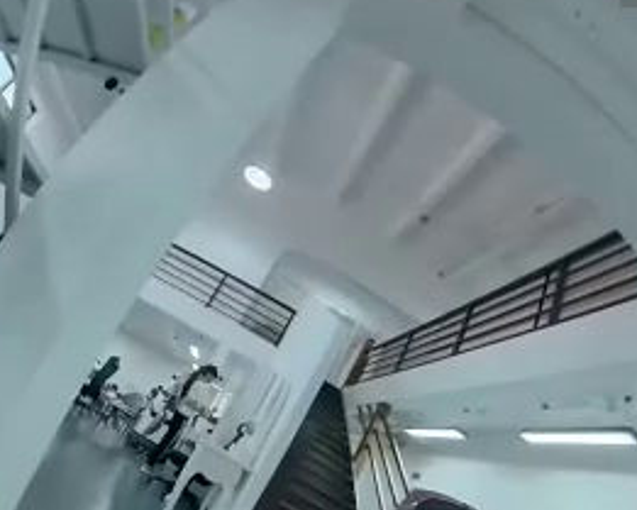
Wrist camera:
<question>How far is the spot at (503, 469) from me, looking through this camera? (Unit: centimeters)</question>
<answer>351.7 cm</answer>
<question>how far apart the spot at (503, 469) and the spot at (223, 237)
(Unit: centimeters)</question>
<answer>554.6 cm</answer>
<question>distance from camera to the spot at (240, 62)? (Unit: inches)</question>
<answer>35.7 in</answer>
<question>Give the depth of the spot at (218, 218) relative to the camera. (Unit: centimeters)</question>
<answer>666.8 cm</answer>
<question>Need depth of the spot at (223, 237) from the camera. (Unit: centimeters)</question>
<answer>665.6 cm</answer>
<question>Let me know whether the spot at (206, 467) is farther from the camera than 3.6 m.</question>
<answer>Nope</answer>
